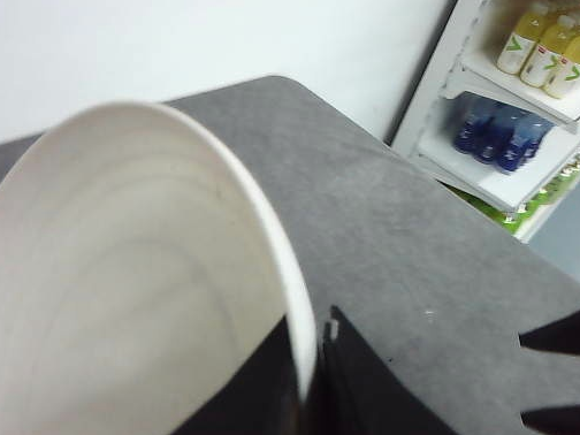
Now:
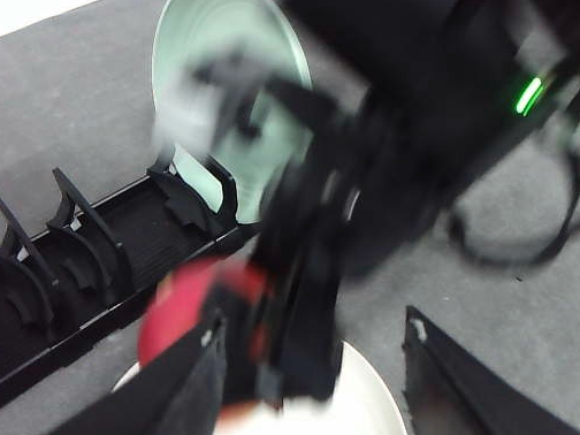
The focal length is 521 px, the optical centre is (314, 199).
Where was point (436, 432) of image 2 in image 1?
on the gripper
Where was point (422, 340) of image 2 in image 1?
on the gripper
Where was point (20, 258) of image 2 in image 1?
out of view
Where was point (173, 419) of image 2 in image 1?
on the gripper
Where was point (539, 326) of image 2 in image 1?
out of view
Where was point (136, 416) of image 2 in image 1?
on the gripper
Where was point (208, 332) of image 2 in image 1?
on the gripper
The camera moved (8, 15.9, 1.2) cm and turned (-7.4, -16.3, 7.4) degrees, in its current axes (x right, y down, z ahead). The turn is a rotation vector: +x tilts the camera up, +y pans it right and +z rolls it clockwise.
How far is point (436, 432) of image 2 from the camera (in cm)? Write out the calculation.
In image 1: it moves with the camera, so can't triangulate
Estimated depth ≈ 9.7 cm
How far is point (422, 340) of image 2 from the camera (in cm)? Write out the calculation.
In image 1: it moves with the camera, so can't triangulate
Estimated depth ≈ 10.8 cm
